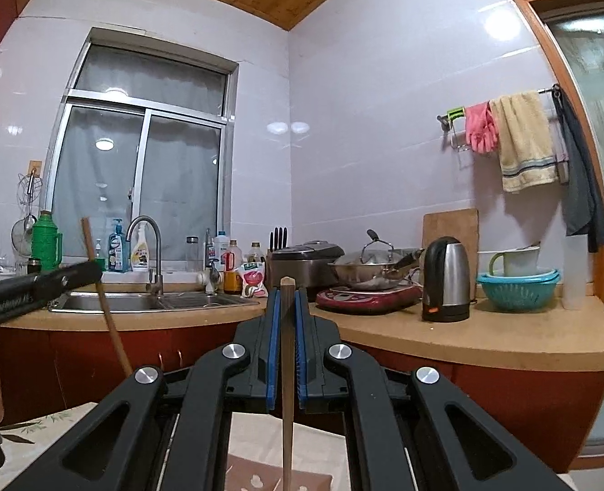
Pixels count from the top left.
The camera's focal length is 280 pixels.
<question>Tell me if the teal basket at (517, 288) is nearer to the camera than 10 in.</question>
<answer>No</answer>
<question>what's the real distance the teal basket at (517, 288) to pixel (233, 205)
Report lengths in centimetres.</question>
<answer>146.9</answer>
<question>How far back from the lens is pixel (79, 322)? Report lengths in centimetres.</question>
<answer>61.0</answer>
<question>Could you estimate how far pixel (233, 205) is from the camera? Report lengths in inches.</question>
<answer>63.5</answer>
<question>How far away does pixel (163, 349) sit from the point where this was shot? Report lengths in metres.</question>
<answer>0.787</answer>
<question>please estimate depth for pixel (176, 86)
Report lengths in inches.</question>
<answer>62.2</answer>
